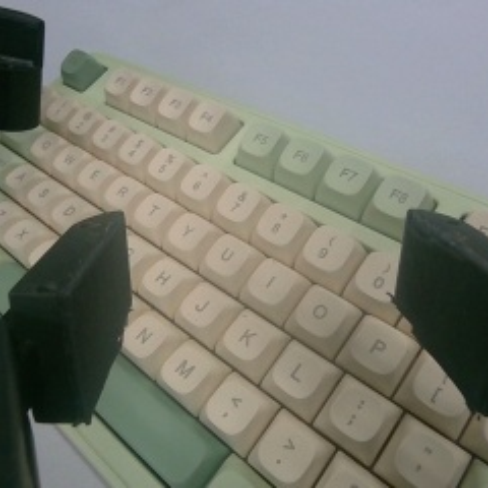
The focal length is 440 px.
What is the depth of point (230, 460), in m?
0.12
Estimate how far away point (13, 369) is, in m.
0.06
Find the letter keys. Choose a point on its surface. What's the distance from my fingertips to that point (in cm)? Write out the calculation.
Where the fingertips would meet: pixel (268, 269), depth ≈ 11.2 cm
Letter keys: pixel (251, 336), depth ≈ 13.5 cm
Forward = object depth − fingertip depth = 13.5 − 11.2 = 2.3 cm
Right of the fingertips ≈ -0.3 cm
Down from the fingertips ≈ 2.2 cm
Total distance = √(forward² + right² + down²) = √(2.3² + (-0.3)² + 2.2²) = 3.2 cm
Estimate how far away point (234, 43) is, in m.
0.28
